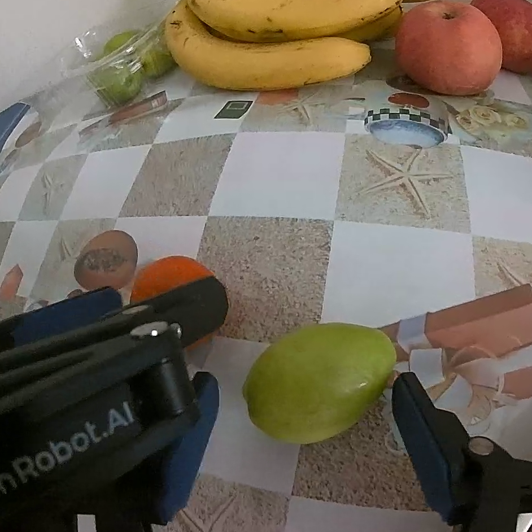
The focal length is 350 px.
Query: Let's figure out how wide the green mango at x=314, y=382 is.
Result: 0.037 meters
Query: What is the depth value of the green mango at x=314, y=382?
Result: 0.105 meters
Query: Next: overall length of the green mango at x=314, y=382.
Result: 0.054 meters
